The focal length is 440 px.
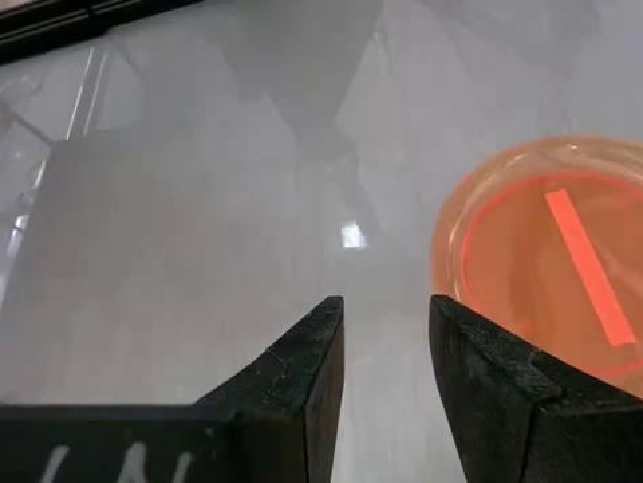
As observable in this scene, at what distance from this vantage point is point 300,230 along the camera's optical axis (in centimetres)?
29.9

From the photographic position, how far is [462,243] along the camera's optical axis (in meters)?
0.26

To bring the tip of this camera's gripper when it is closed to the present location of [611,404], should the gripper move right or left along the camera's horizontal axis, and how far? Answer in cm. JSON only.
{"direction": "right", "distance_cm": 2.1}

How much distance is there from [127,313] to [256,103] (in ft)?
0.64

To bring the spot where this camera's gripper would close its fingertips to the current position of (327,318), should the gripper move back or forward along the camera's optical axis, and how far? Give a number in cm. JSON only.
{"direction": "back", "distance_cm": 1.8}

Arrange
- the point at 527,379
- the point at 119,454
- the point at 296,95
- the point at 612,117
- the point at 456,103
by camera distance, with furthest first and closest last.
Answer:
the point at 296,95 > the point at 456,103 > the point at 612,117 > the point at 527,379 > the point at 119,454

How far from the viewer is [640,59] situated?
28.4cm

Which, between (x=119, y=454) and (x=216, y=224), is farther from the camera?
(x=216, y=224)

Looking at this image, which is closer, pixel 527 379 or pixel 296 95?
pixel 527 379

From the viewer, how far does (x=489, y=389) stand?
2.73 inches

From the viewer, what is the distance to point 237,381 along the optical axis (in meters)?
0.07

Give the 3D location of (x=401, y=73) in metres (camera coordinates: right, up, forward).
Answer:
(0.064, 0.134, 0.343)

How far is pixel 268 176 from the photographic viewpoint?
1.086ft

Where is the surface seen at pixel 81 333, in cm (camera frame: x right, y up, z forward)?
(-16.8, -6.4, 31.2)

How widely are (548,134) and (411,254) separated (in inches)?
4.84

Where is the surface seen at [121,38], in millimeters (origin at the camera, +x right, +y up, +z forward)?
(-218, 222, 487)

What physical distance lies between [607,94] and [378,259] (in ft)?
0.63

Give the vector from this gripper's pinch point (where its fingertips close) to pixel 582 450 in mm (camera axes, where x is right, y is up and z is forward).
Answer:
(12, -3, -62)

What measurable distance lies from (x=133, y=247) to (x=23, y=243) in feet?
0.37

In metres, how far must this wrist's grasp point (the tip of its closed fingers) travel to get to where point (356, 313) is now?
0.15

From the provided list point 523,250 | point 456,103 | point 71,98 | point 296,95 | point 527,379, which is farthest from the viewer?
point 71,98

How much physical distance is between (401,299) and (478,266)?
49mm

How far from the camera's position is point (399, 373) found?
0.23 meters

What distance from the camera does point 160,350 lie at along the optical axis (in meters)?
0.29

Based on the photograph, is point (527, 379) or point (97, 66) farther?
point (97, 66)

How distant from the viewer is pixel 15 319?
1.101 feet

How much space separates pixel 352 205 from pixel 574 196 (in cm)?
13.7
